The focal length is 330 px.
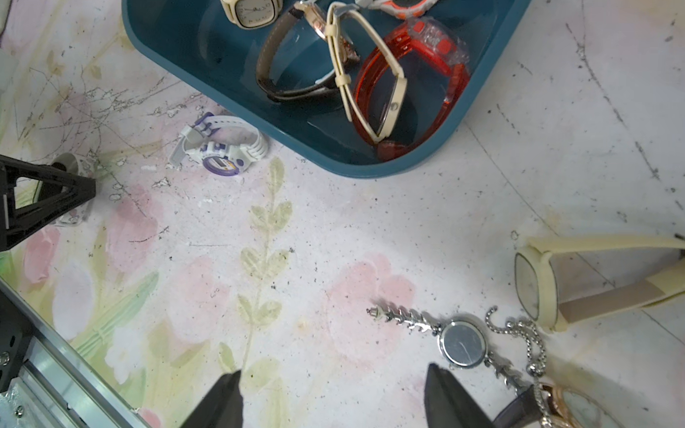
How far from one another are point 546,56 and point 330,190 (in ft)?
0.487

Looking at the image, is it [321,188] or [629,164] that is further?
[321,188]

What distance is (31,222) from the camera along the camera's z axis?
0.823 ft

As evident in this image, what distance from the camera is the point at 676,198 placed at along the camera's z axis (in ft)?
0.561

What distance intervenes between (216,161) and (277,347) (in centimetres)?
13.3

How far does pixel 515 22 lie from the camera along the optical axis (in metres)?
0.137

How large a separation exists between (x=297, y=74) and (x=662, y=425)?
0.910 ft

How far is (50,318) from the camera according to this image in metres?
0.316

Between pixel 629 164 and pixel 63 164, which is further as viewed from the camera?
pixel 63 164

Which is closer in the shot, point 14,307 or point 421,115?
point 421,115

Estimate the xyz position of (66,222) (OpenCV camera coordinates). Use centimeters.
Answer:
(-27.4, 0.8, 31.8)

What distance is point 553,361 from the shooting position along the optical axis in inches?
7.25

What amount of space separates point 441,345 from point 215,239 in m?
0.178

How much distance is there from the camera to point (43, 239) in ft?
1.078

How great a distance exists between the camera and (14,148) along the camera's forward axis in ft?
1.163

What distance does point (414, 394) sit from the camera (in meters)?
0.206

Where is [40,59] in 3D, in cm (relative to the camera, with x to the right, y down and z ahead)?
(-33.8, -16.1, 35.1)
